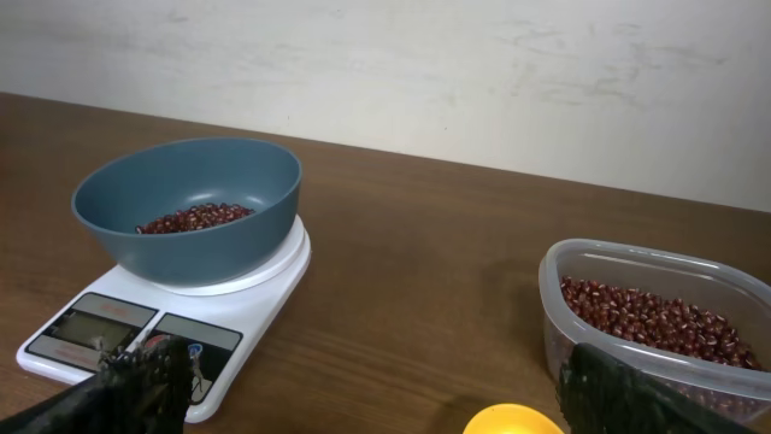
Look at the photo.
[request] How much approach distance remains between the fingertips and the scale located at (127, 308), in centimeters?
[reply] 17.0 cm along the approach axis.
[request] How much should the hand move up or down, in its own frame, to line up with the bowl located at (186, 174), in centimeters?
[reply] The gripper's vertical error to the bowl located at (186, 174), expressed in its own frame, is 4.9 cm down.
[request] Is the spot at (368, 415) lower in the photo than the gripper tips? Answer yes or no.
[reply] Yes.
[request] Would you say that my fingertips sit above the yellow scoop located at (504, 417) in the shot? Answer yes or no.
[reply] Yes.
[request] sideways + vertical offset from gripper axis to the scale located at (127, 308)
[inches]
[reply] The in-plane displacement from the gripper axis to the scale located at (127, 308) amounts to 7.8 in to the left and 4.6 in down.
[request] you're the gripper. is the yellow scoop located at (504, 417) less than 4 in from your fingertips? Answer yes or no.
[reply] No.
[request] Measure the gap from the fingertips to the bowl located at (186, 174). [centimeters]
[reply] roughly 35.1 cm
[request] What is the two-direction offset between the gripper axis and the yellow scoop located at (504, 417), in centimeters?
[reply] Move the gripper 7.1 cm to the right and 13.0 cm down.
